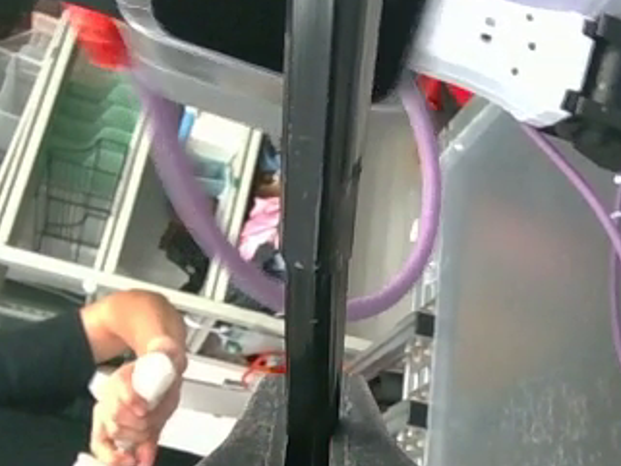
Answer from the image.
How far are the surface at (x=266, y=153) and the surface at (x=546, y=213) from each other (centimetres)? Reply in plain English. distance from the surface at (x=266, y=153) to the surface at (x=546, y=213) is roughly 181.1 cm
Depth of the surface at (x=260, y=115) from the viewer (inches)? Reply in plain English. The estimated depth of the surface at (x=260, y=115) from the camera is 5.0 in.
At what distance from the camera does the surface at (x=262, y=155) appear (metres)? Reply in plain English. The surface at (x=262, y=155) sits 2.488 m from the camera.
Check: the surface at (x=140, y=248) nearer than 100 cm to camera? no
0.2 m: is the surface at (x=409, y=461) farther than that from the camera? no
